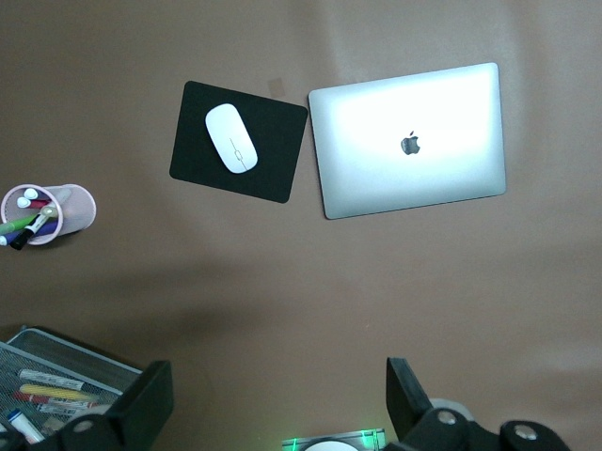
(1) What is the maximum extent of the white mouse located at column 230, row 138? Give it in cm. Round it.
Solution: roughly 11 centimeters
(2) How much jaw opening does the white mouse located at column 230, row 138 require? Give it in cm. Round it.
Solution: roughly 6 centimeters
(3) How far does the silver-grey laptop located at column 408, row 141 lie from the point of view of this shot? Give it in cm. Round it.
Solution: roughly 59 centimeters
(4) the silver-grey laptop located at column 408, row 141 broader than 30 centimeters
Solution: no
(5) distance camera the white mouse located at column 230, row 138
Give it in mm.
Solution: roughly 581 millimeters
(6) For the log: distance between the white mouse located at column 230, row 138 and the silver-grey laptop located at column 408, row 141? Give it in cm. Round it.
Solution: roughly 29 centimeters
